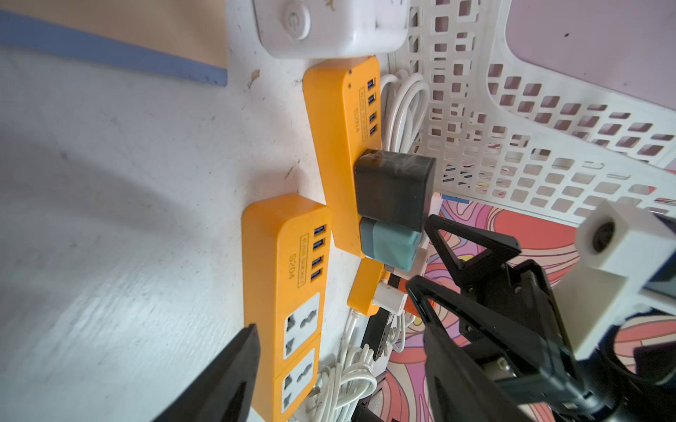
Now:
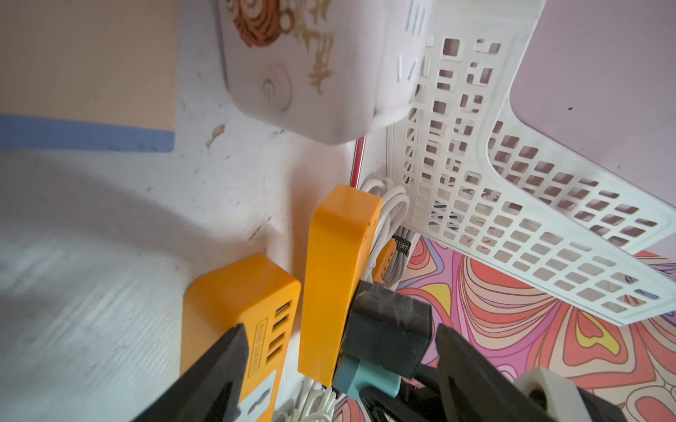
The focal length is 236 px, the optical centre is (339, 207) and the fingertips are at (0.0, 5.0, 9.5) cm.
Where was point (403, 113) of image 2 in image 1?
[402, 37]
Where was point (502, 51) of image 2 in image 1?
out of view
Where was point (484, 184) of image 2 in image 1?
[491, 122]
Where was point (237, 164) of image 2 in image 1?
[270, 105]
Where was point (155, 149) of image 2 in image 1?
[216, 83]
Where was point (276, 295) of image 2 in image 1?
[313, 214]
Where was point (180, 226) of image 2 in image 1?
[235, 154]
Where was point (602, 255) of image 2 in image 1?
[616, 169]
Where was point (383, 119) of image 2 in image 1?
[384, 35]
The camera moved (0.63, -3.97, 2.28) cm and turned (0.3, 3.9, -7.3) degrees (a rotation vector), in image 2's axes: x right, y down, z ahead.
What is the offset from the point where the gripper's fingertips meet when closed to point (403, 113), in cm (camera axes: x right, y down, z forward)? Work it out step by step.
Same point in image 1: (402, 37)
Lens distortion: small, but non-square pixels can throw off triangulation
Depth by eye ≈ 9.9 cm
Right of the camera ≈ 2.7 cm
Down from the camera ≈ -3.7 cm
Offset = (right, down, depth) − fingertips = (2.7, -3.7, 9.9) − (0.0, 5.0, 9.5) = (2.7, -8.7, 0.4) cm
Between the fingers? no
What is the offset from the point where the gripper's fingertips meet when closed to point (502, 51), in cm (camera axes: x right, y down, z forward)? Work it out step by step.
Same point in image 1: out of view, so can't triangulate
Depth by eye ≈ 14.8 cm
Right of the camera ≈ 10.3 cm
Down from the camera ≈ -9.2 cm
Offset = (right, down, depth) − fingertips = (10.3, -9.2, 14.8) − (0.0, 5.0, 9.5) = (10.3, -14.2, 5.3) cm
Between the fingers? no
